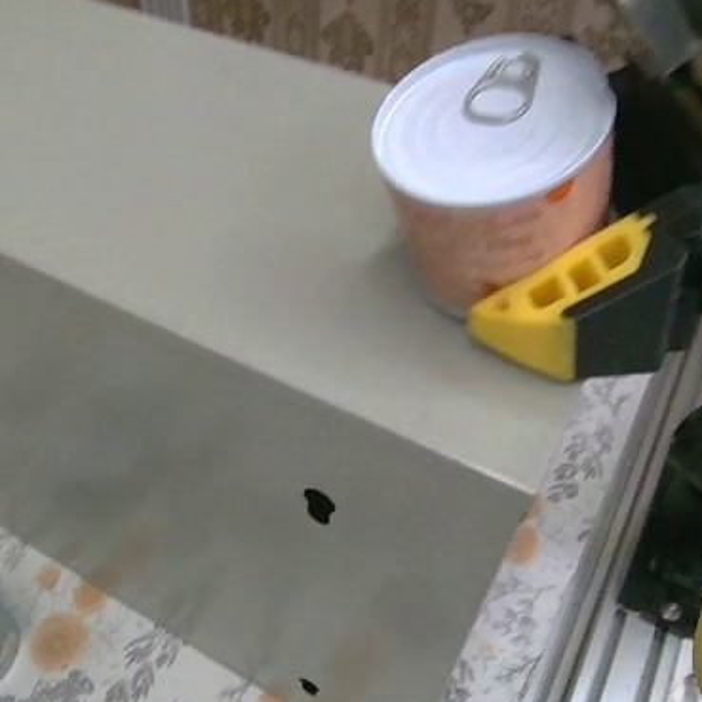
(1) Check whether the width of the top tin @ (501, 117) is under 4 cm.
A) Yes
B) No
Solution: B
